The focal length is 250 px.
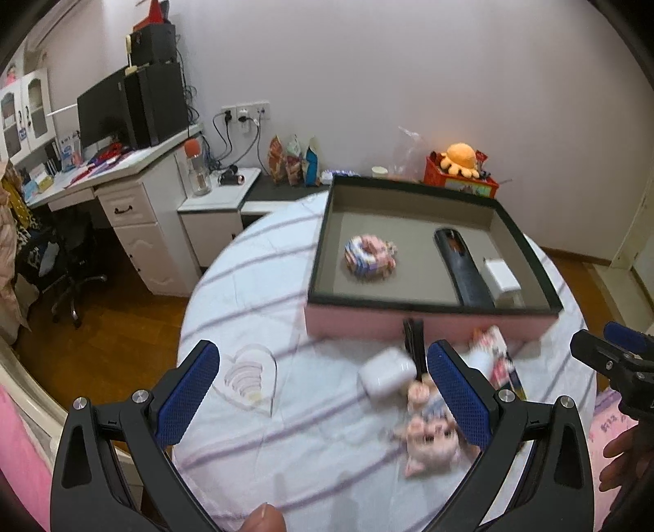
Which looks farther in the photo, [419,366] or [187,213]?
[187,213]

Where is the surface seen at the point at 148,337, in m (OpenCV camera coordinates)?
(-0.851, 0.335, 0.994)

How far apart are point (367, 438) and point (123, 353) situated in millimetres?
1295

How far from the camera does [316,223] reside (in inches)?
14.35

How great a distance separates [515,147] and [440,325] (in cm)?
139.7

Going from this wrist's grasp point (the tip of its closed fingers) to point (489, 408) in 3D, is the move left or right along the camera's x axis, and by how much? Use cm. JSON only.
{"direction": "right", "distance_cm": 5.2}

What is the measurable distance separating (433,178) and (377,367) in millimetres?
1081

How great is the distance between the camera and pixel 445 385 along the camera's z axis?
0.280ft

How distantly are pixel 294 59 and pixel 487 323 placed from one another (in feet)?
3.881

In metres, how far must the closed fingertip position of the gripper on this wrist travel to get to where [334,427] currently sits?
0.100

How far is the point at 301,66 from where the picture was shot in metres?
0.843

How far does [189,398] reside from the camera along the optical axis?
7.6 centimetres

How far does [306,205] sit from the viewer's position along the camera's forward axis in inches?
15.86

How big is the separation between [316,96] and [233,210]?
63.5cm

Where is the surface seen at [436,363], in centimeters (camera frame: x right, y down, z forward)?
(5.0, 4.1, 9.6)

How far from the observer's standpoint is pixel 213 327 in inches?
9.31

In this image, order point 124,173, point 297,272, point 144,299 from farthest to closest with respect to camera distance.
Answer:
point 144,299 > point 124,173 > point 297,272

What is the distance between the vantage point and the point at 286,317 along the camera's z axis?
0.817 feet

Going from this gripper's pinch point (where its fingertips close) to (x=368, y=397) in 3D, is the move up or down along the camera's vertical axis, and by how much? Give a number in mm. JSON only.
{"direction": "down", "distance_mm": 73}

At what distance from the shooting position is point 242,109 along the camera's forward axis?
0.985m

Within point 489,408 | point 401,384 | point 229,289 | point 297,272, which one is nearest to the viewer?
point 489,408

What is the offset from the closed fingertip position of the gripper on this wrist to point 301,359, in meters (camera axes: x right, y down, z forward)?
(-0.017, 0.047, 0.085)

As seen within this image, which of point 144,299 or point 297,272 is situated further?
point 144,299

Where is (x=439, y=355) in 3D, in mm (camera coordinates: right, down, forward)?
(50, 36, 94)

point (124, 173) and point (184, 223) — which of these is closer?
point (124, 173)

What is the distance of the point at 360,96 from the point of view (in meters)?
0.925

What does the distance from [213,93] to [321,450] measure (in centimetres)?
136.2
